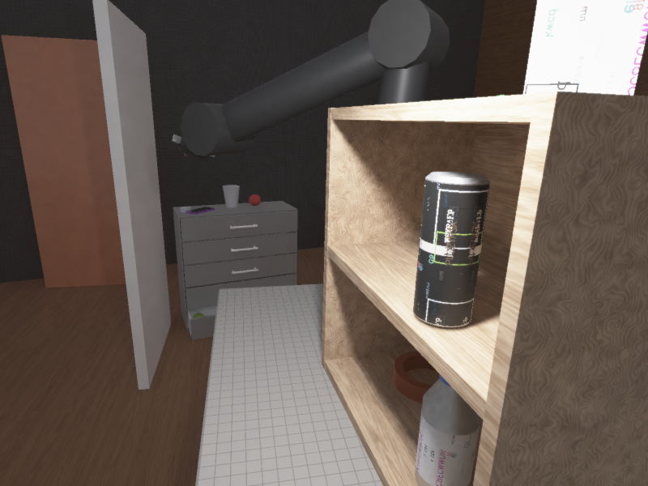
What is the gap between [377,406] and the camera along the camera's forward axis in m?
0.56

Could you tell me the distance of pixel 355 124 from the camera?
1.865 ft

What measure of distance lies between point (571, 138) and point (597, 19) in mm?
164

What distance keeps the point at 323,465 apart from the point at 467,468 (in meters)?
0.16

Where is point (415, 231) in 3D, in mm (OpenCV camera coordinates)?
(141, -18, 642)

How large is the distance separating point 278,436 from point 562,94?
47.9cm

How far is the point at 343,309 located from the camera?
0.65 meters

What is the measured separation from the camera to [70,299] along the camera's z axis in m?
2.49

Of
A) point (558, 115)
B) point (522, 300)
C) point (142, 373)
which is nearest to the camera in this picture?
point (558, 115)

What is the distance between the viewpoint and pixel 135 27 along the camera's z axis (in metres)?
1.64

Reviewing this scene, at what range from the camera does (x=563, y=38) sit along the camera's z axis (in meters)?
0.32

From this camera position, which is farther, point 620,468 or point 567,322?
point 620,468

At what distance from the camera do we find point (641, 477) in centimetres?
32.4

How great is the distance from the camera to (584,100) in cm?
21.2

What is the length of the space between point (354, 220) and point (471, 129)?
22.4cm

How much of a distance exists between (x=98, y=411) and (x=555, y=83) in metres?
1.77

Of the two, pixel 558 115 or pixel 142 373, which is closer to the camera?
pixel 558 115

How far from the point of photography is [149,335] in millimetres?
1713

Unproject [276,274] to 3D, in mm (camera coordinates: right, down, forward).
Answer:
(-260, 171, 2273)

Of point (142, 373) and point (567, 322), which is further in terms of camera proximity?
point (142, 373)

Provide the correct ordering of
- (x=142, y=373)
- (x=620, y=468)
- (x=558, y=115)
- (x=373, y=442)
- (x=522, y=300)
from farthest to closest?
(x=142, y=373) > (x=373, y=442) > (x=620, y=468) > (x=522, y=300) > (x=558, y=115)

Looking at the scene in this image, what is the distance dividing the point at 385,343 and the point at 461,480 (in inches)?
11.19

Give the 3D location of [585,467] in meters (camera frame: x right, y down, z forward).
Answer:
(0.189, 0.162, 0.300)
